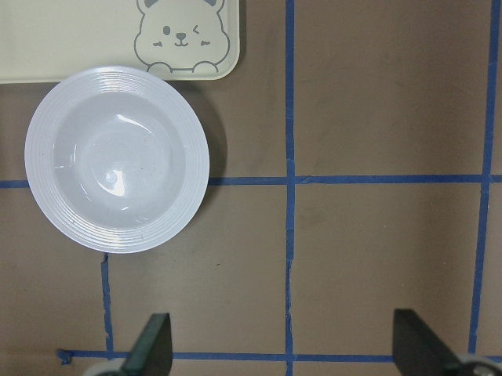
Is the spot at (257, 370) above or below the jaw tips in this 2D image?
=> The spot at (257, 370) appears below the jaw tips in the 2D image.
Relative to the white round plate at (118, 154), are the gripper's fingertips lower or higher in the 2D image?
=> In the 2D image, the gripper's fingertips appear lower than the white round plate at (118, 154).
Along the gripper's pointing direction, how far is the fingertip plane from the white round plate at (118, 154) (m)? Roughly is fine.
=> That'd be 0.31 metres.
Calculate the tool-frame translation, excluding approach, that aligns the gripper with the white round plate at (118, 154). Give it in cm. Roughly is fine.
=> Move the gripper 18 centimetres to the left and 7 centimetres up.
